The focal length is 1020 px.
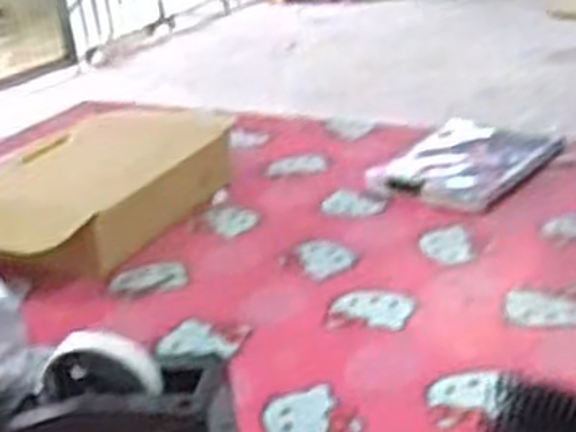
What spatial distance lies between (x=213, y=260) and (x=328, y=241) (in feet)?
0.402

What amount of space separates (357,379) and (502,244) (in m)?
0.267

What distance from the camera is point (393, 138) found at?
1325 mm

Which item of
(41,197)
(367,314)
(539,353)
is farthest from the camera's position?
(41,197)

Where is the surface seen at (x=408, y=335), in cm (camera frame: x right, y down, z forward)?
(10.5, 10.4, 89.6)

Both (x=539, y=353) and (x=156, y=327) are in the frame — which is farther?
(x=156, y=327)

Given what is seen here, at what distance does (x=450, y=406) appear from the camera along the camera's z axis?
2.602 ft

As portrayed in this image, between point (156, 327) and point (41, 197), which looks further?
point (41, 197)

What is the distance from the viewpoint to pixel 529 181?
3.822 ft

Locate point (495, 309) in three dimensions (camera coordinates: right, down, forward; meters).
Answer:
(0.187, 0.084, 0.918)

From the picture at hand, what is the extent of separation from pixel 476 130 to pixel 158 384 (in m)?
0.874

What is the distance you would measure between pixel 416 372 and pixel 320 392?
0.269 ft

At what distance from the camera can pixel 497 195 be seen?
112.8 cm

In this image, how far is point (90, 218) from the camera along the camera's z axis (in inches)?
41.09

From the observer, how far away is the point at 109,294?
103.1cm

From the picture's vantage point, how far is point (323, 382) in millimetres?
839

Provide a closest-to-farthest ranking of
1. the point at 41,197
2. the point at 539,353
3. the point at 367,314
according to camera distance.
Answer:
the point at 539,353 < the point at 367,314 < the point at 41,197

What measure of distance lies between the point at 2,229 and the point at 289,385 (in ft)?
1.260

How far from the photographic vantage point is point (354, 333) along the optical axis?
2.977 ft

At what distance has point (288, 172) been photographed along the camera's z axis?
1.273 m

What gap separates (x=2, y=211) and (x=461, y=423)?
1.827ft

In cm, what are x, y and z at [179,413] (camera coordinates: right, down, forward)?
(-7.1, 12.9, 67.5)
